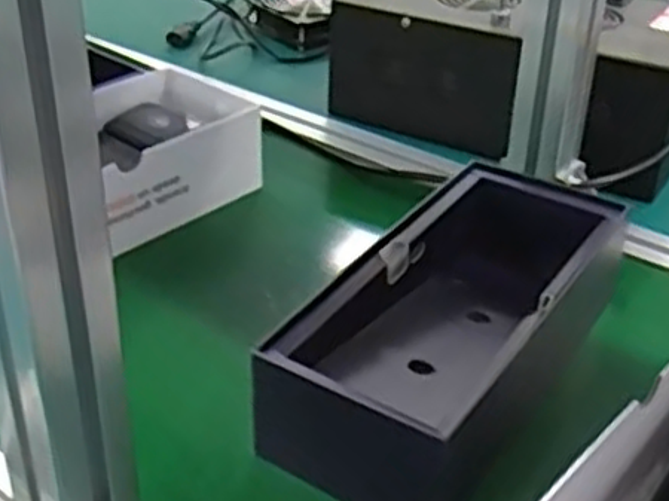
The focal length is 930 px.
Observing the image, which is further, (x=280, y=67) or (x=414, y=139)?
(x=280, y=67)

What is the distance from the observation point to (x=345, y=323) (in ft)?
1.738

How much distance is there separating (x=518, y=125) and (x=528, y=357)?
0.249m

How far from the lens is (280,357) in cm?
48.0

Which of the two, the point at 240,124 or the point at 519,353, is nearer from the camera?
the point at 519,353

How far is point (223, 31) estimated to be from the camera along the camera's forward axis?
1.047 meters

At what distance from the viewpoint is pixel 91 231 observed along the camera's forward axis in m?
0.347

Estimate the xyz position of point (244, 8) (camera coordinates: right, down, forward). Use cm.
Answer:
(-10.6, -28.5, 107.9)

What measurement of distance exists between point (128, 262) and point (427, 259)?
0.215 meters

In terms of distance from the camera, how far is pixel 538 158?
69.2 centimetres

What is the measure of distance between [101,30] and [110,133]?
25.4cm

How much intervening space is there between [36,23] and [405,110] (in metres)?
0.595

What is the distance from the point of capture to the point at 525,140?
0.692m

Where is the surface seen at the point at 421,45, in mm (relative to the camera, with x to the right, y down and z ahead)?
(75, -178, 805)

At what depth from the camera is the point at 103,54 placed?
0.766m

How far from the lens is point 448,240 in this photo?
0.638 m

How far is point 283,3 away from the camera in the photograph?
102.8 cm

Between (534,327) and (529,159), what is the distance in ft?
0.729

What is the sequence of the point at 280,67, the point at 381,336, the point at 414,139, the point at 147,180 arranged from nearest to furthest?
1. the point at 381,336
2. the point at 147,180
3. the point at 414,139
4. the point at 280,67

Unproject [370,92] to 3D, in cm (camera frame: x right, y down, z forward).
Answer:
(3.4, -14.6, 85.9)

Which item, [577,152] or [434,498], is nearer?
[434,498]

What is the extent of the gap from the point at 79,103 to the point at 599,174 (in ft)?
1.617

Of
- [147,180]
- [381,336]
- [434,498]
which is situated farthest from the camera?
[147,180]
